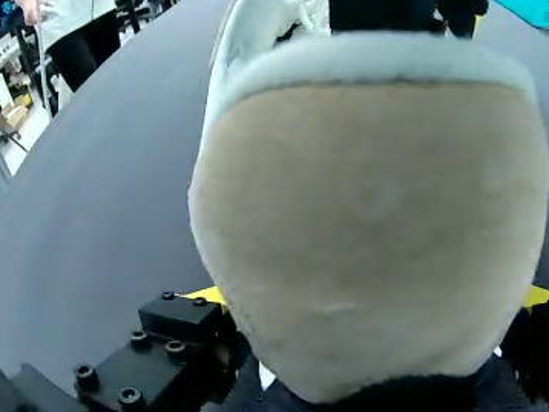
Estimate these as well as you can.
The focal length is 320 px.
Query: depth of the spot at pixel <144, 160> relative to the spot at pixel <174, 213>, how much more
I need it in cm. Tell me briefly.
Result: 4.4 cm more distance.
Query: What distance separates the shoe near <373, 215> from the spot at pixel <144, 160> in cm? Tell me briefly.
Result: My estimate is 22.4 cm.
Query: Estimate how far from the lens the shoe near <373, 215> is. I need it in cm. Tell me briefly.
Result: The shoe near <373, 215> sits about 4.6 cm away.
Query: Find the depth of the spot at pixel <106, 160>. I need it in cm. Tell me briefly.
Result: Depth: 24.9 cm.
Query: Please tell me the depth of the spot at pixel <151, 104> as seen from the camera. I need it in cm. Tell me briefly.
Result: Close to 29.4 cm.
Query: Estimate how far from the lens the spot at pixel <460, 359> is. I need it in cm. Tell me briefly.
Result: 5.3 cm or so.
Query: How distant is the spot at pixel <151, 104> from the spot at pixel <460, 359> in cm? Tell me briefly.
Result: Roughly 31.7 cm in a straight line.
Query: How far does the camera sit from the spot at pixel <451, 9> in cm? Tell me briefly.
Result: Roughly 11.3 cm from the viewpoint.
